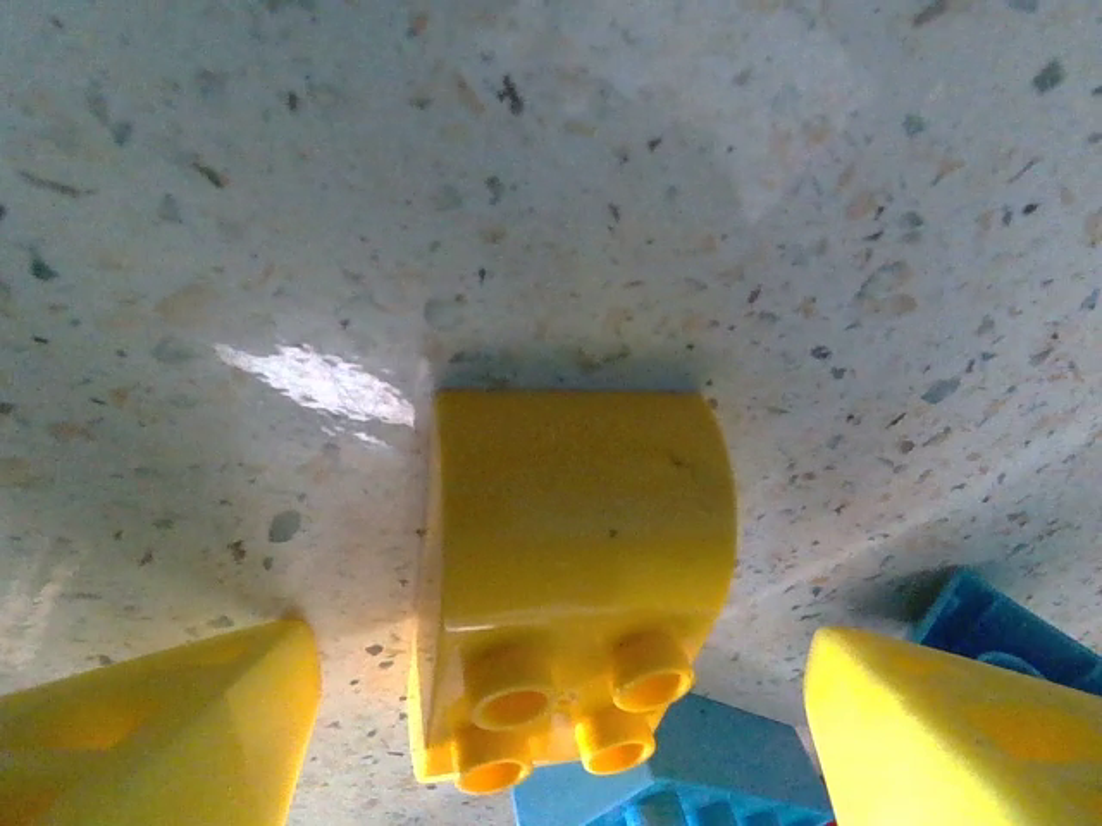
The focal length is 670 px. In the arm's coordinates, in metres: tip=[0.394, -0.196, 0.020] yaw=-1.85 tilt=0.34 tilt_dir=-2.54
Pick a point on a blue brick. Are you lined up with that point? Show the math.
Blue brick: pixel (724, 766)
Spot straight below the gripper: (560, 658)
Offset right in the picture ≈ 0.029 m
Offset up in the picture ≈ -0.040 m
Picture right, in the arm's axes = (cos(yaw), sin(yaw)) = (cos(-1.85), sin(-1.85)) = (-0.276, -0.961)
Picture up, in the arm's axes = (-sin(yaw), cos(yaw)) = (0.961, -0.276)
Move = offset right × picture right + offset up × picture up = 0.029 × (-0.276, -0.961) + (-0.040) × (0.961, -0.276) = (-0.046, -0.017) m
New position = tip + move = (0.394, -0.196) + (-0.046, -0.017) = (0.348, -0.213) m
Distance to move = √((-0.046)² + (-0.017)²) = 0.049 m
Lined up (within 0.02 m)? 0.049 ≥ 0.02, so no
